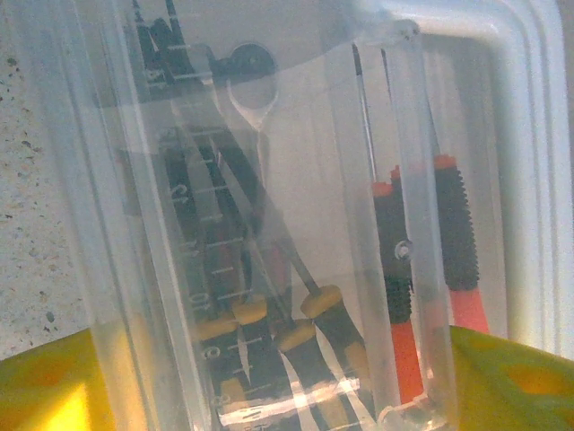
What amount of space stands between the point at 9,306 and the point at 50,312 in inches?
0.72

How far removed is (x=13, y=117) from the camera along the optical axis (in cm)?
16.3

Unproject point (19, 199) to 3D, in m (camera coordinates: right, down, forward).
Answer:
(-0.129, -0.007, 0.166)

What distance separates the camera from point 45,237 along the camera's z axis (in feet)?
0.56

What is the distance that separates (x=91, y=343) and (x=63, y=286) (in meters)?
0.12

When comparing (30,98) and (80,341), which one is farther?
(30,98)

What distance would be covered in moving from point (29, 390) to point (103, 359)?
0.01m

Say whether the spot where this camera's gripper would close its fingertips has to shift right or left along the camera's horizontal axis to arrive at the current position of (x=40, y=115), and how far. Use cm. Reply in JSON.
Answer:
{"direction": "left", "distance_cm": 11.9}

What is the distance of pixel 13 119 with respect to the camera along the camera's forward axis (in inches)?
6.42

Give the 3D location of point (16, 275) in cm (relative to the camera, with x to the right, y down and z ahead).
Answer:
(-13.2, 2.9, 16.9)

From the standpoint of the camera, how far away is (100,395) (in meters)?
0.07

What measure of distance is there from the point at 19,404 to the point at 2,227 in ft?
0.48

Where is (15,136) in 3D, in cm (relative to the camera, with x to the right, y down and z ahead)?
(-12.9, -3.7, 16.4)

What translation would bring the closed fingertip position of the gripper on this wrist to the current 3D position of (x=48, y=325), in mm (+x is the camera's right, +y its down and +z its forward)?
(-121, 21, 81)

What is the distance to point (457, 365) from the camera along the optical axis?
0.08 metres

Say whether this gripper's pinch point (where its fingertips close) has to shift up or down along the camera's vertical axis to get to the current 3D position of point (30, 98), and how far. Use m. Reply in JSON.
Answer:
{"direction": "up", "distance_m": 0.090}

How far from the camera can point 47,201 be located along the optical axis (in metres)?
0.17

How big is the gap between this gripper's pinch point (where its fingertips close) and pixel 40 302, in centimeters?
14.8

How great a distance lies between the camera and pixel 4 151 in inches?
6.42

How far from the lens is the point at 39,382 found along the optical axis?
0.224 ft

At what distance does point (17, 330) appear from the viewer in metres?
0.17

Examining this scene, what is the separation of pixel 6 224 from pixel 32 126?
1.93 inches

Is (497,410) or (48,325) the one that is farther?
(48,325)

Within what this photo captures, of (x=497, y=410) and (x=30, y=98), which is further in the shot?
(x=30, y=98)
